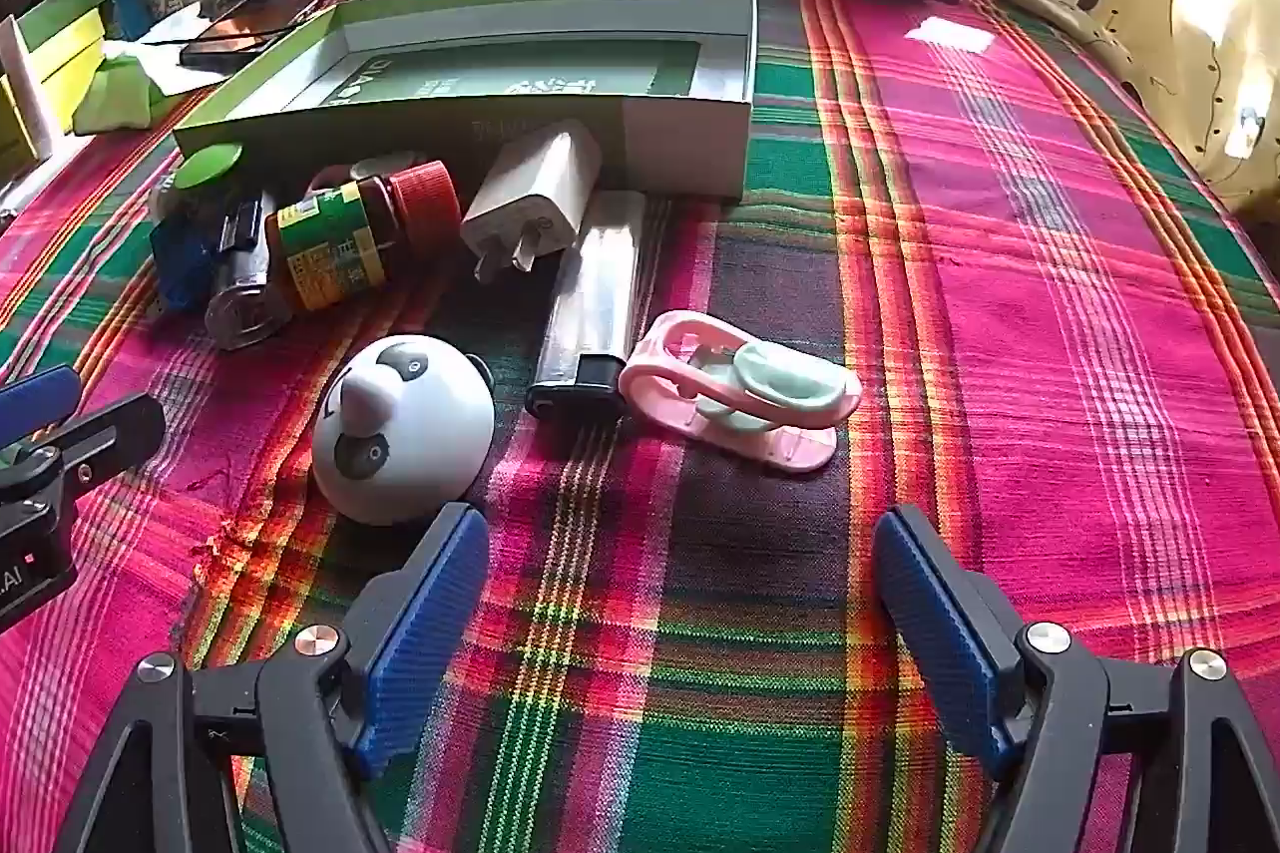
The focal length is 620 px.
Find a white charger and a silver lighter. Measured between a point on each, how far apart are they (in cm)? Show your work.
White charger: pixel (527, 210), depth ≈ 15.6 cm
Silver lighter: pixel (588, 345), depth ≈ 14.1 cm
Gap across the image ≈ 4.1 cm
Depth gap = 15.6 − 14.1 = 1.5 cm
Total distance = √(gap across the image² + depth gap²) = √(4.1² + 1.5²) = 4.4 cm
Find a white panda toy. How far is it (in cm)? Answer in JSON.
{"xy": [405, 422], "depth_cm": 11.6}
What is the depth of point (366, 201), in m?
0.149
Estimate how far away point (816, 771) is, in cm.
8.9
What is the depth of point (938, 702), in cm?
7.6
